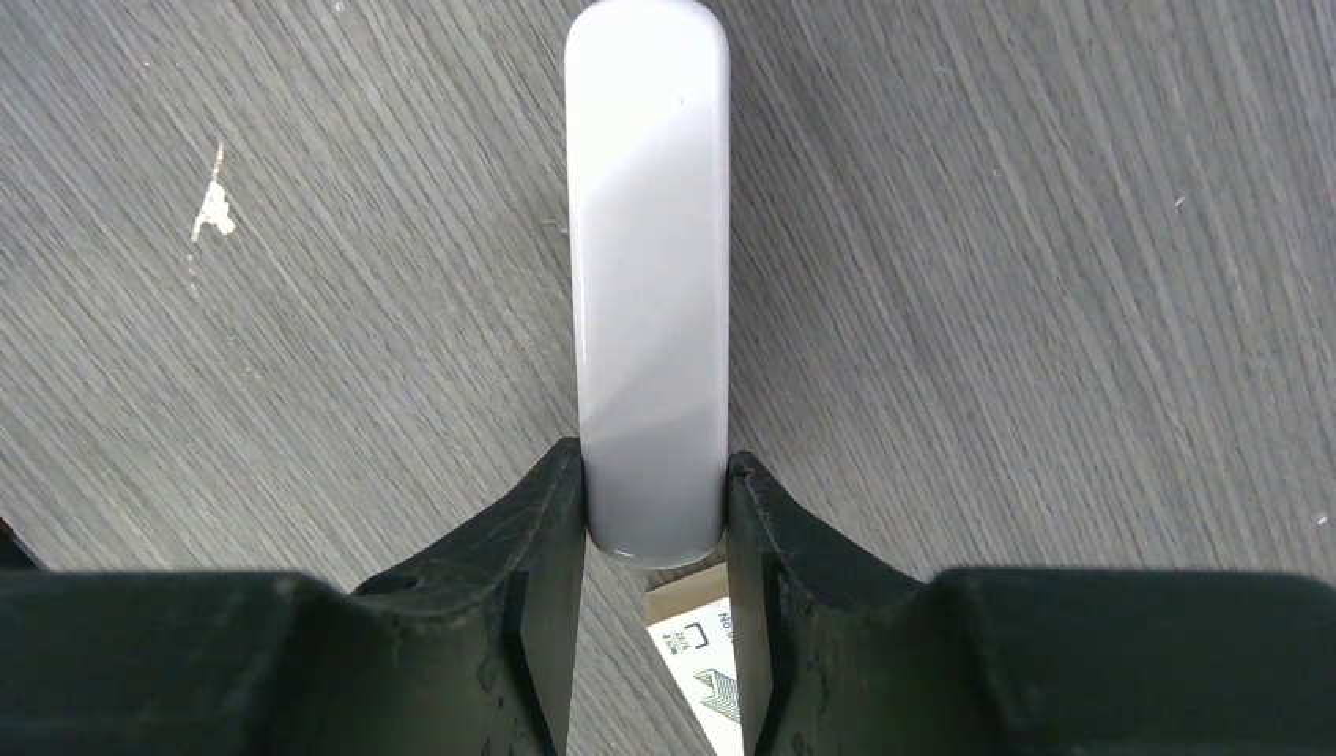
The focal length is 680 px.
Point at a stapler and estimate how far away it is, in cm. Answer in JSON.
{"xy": [649, 268], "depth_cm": 11.9}
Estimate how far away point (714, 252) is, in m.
0.12
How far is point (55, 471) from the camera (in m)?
0.17
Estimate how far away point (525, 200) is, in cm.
15.2
